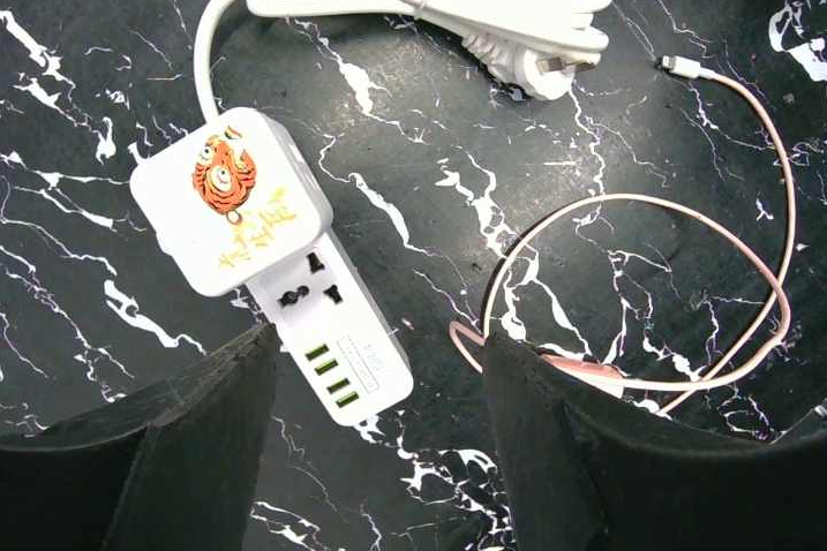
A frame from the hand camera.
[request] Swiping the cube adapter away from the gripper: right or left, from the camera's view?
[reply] Left.
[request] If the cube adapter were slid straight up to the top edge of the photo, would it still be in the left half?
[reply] Yes.
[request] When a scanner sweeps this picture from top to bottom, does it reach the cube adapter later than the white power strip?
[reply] No.
